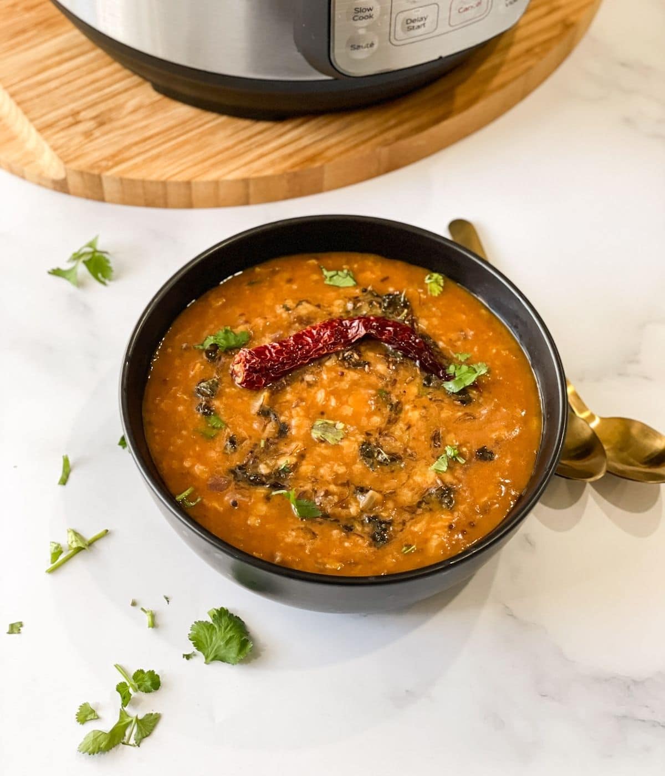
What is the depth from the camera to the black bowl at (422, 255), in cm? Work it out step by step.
Edges: (119, 412), (566, 412)
Physical size across the view ≈ 15.4 cm
Size in pixels = 566 − 119 = 447 px
Focal length ≈ 1360 px
Distance = focal length × physical size ÷ size in pixels = 1360 × 15.4 ÷ 447 = 46.9 cm
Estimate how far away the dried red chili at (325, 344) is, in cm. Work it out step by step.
Edges: (230, 366), (440, 355)
Physical size across the view ≈ 7.4 cm
Size in pixels = √((440 − 230)² + (366 − 355)²) = 210 px
Distance = focal length × physical size ÷ size in pixels = 1360 × 7.4 ÷ 210 = 47.9 cm
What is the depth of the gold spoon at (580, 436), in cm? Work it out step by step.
Edges: (469, 222), (585, 481)
Physical size across the view ≈ 10.3 cm
Size in pixels = √((585 − 469)² + (481 − 222)²) = 284 px
Distance = focal length × physical size ÷ size in pixels = 1360 × 10.3 ÷ 284 = 49.3 cm
